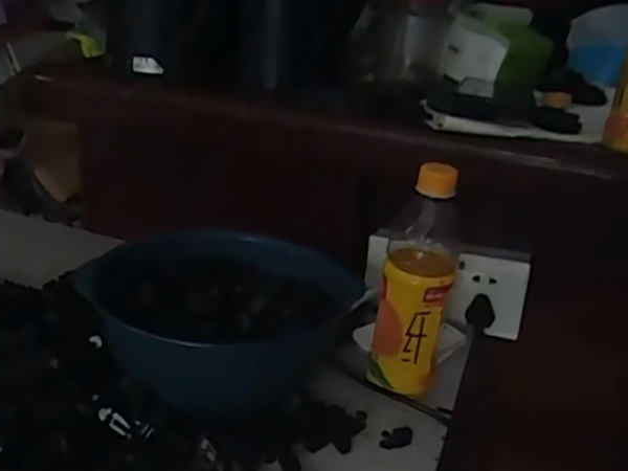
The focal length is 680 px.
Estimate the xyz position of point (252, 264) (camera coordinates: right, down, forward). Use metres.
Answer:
(-0.060, 0.028, 0.663)

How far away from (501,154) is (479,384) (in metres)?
0.29

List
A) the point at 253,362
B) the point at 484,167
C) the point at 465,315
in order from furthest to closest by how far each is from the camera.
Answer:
the point at 465,315
the point at 484,167
the point at 253,362

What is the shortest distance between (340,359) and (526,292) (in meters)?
0.23

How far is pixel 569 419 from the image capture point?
2.656 ft

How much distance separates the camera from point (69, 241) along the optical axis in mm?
873

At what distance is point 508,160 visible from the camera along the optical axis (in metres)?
0.68

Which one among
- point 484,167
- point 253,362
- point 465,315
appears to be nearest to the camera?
point 253,362

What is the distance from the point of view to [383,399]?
23.74 inches

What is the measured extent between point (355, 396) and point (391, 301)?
0.09m

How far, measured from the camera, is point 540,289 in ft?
2.44

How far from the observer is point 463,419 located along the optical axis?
0.84 metres

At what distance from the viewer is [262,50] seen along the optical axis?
74.8 cm

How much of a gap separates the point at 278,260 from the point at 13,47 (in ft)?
7.59

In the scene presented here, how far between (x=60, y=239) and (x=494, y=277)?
0.54m

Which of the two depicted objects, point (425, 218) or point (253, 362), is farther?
point (425, 218)

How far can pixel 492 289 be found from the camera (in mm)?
762

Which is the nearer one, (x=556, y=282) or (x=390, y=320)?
(x=390, y=320)

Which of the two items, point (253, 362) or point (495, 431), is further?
point (495, 431)

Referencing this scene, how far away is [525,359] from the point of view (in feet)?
2.58

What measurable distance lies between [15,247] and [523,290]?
598 mm

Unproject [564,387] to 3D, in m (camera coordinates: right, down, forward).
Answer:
(0.285, 0.174, 0.795)

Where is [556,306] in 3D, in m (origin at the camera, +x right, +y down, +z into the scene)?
(0.259, 0.076, 0.746)
